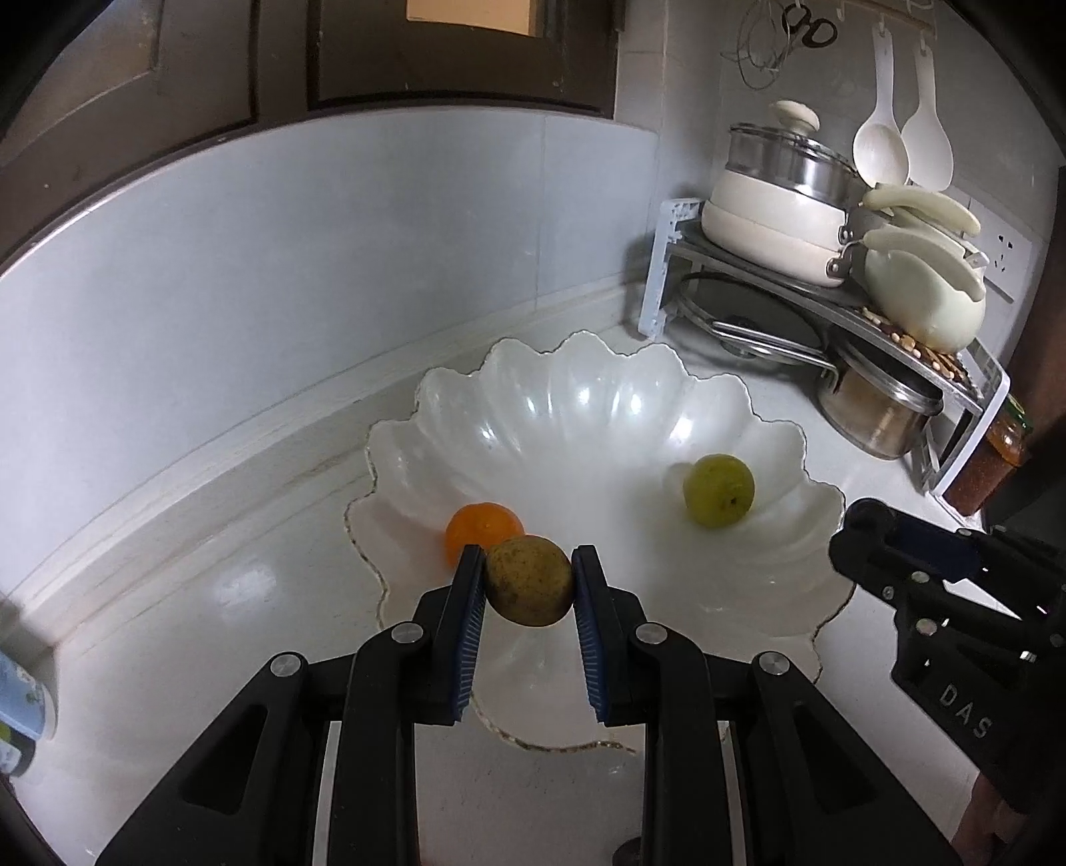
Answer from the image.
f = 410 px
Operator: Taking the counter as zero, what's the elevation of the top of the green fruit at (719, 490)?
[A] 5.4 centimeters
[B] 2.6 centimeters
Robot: [A] 5.4 centimeters
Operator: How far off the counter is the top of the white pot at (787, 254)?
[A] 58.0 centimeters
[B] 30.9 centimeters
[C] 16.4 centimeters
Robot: [C] 16.4 centimeters
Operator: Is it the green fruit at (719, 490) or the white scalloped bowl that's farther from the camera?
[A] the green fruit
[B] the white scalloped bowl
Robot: [B] the white scalloped bowl
